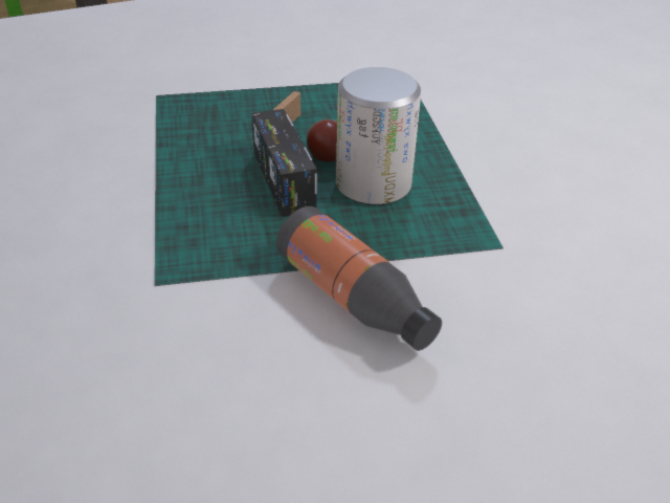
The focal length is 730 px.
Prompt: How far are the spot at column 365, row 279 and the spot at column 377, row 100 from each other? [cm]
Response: 17.1

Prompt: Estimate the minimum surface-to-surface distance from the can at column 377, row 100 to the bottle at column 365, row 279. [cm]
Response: 6.6

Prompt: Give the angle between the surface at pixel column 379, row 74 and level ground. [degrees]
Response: 0

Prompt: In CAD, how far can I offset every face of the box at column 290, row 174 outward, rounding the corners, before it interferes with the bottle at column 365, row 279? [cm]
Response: 4.6

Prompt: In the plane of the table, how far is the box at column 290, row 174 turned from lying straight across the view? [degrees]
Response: 72

